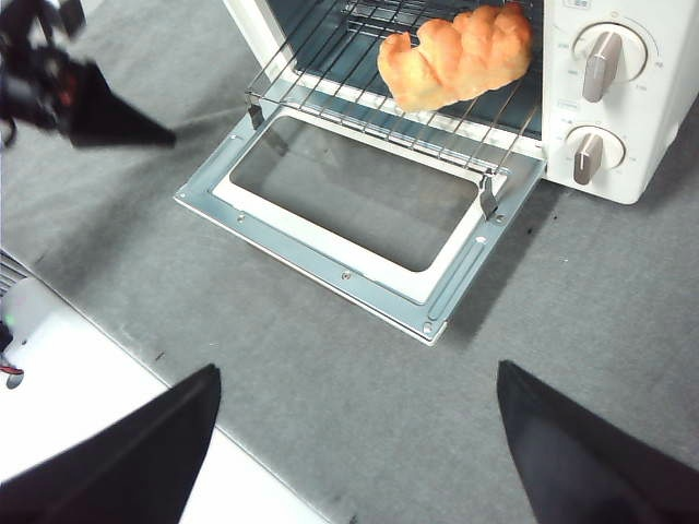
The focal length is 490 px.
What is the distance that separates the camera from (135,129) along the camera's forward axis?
459mm

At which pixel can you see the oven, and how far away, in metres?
(612,98), 0.280 metres

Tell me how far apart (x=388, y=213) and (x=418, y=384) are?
0.516 feet

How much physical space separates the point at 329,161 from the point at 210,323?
0.194 metres

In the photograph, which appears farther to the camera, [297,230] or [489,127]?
[297,230]

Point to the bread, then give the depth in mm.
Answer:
[458,56], 336 mm

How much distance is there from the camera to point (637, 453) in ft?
0.259

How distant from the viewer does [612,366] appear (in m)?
0.326

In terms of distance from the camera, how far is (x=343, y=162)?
48.5cm

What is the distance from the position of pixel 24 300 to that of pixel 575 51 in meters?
0.549

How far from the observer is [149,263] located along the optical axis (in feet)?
1.612

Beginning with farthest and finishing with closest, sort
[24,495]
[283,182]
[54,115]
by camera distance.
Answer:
[283,182] → [54,115] → [24,495]

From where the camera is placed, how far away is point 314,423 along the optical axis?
1.202 ft

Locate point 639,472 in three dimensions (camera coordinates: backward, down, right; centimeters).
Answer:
(-7.4, 3.2, 4.2)

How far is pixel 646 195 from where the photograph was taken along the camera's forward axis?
37.6cm

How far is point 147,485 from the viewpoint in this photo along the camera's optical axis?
0.088m

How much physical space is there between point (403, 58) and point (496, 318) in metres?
0.198

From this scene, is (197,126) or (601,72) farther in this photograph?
(197,126)

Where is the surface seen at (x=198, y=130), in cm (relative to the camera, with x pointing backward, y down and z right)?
(-57.0, -15.0, -18.4)
